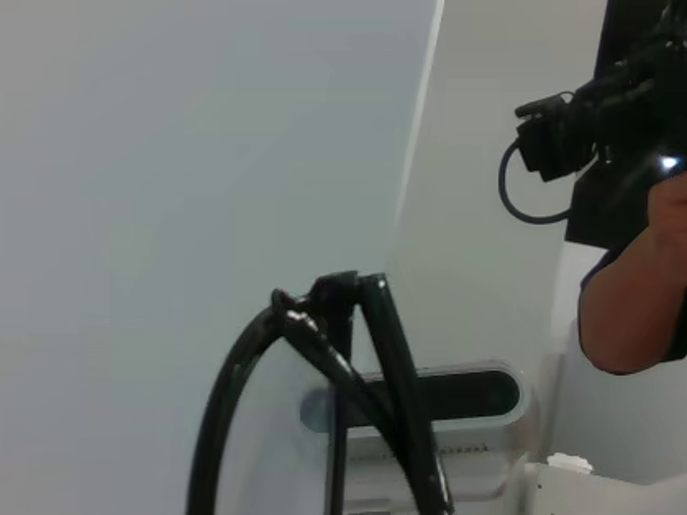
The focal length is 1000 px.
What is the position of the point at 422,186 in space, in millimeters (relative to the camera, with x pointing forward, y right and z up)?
(1826, 142, 129)

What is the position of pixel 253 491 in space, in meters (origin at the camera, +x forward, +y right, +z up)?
(0.694, -0.063, -0.164)

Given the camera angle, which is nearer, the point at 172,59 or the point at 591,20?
the point at 172,59

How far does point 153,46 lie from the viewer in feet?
2.661

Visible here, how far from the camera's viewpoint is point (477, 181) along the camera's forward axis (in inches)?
72.00

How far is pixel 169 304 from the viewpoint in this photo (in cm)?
75.6

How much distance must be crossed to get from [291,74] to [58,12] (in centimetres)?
20.1

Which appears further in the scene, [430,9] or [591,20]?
[591,20]

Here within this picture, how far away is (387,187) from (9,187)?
0.982ft

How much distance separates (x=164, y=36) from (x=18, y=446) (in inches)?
13.60

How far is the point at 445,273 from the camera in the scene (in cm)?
179.5

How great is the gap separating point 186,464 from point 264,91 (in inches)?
11.86

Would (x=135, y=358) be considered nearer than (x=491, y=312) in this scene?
Yes

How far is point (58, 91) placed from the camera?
0.802 m

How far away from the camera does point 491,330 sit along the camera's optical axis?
1774 mm

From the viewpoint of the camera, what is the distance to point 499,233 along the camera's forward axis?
1811mm

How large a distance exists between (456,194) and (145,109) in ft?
3.572

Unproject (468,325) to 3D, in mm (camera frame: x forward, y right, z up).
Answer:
(1775, 219, -120)

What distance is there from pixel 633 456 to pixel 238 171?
1.505 meters

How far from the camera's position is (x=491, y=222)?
5.954 ft

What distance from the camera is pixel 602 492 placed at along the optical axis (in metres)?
1.592
